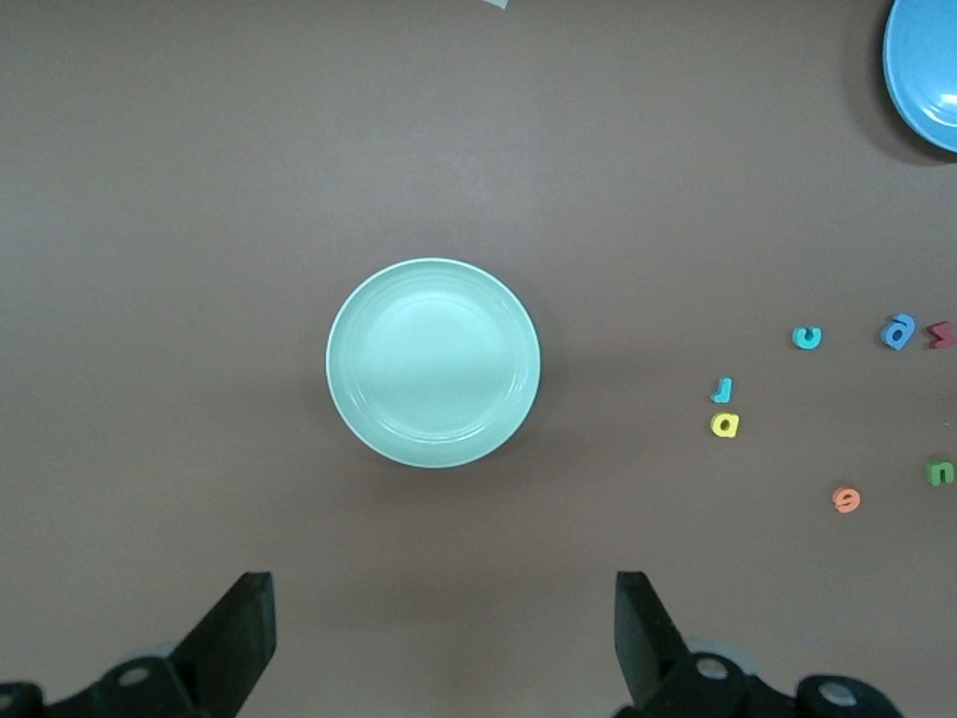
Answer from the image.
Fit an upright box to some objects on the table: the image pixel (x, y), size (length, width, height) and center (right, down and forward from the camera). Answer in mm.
- mint green plate: [431, 362]; [193, 191, 21]; [-42, 6, 553] mm

